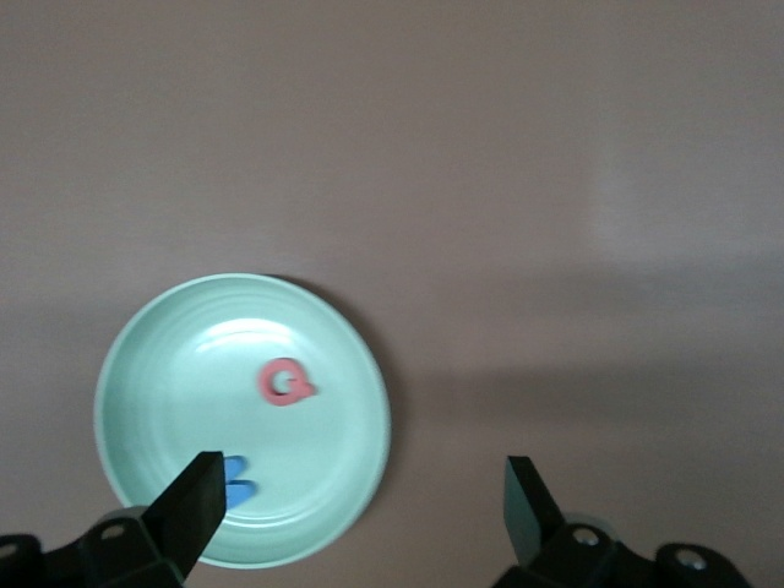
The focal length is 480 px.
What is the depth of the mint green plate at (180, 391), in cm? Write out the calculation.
True span ≈ 20.1 cm
Opposite edges: (124, 329), (365, 505)
Span in pixels = √((365 - 124)² + (505 - 329)²) = 298 px
Depth = focal length × true span / span in pixels = 480 × 20.1 / 298 = 32.4 cm
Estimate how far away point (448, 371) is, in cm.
33.2
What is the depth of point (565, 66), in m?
0.32
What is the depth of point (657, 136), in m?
0.32
